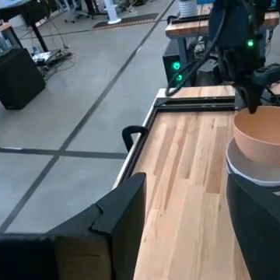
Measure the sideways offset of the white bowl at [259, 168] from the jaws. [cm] 15.7 cm right to line up with the white bowl at [259, 168].
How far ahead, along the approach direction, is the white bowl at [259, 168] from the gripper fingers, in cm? Roughly 32.3 cm ahead of the tips.
